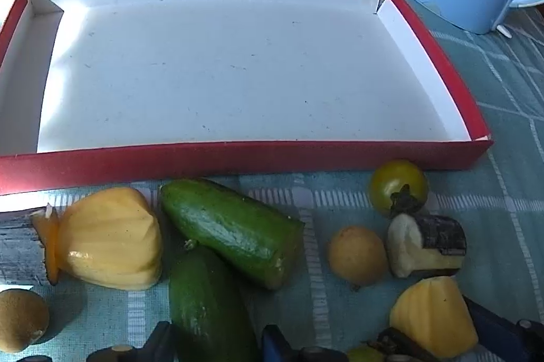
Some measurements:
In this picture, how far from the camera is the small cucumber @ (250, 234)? 165 mm
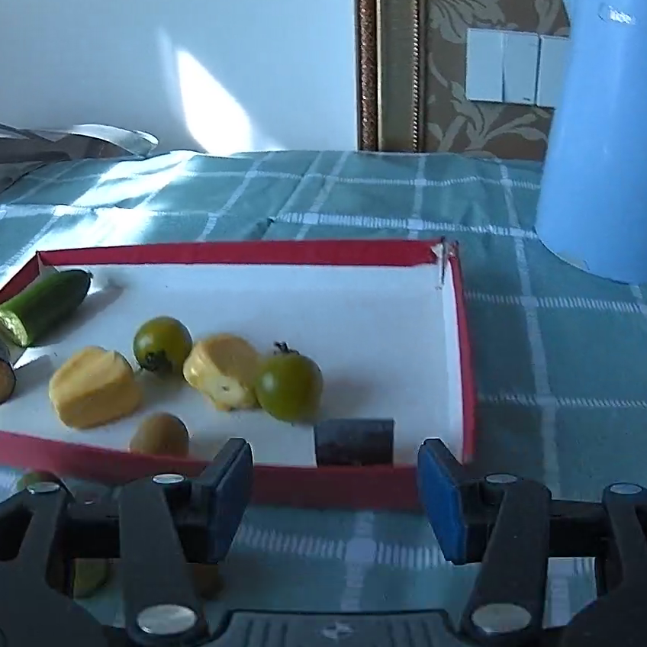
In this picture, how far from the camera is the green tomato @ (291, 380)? 284 mm
